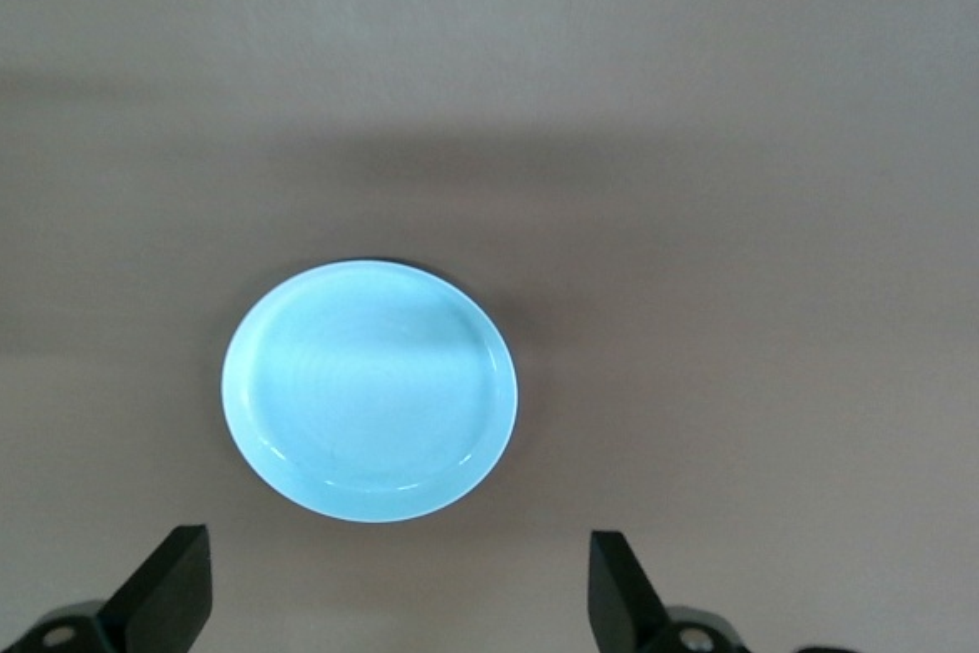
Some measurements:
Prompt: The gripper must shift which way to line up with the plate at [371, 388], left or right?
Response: left

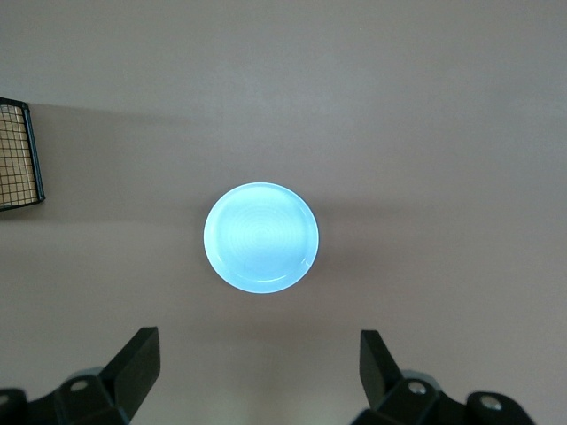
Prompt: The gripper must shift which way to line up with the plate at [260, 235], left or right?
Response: left

